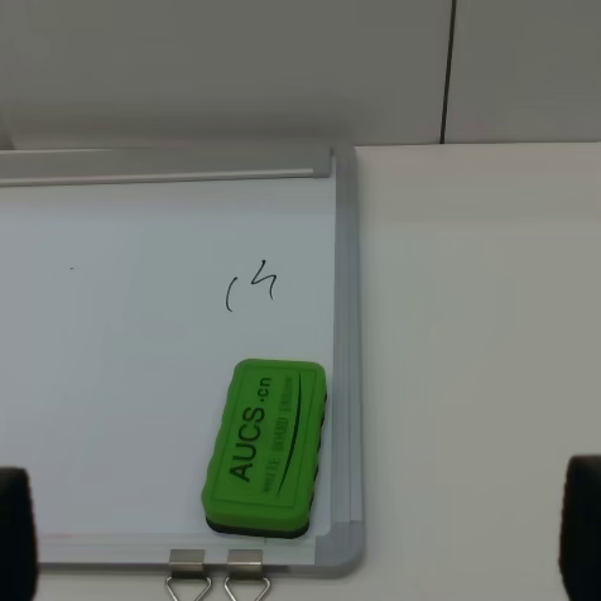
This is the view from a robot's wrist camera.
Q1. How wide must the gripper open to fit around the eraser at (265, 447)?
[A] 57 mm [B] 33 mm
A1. [A] 57 mm

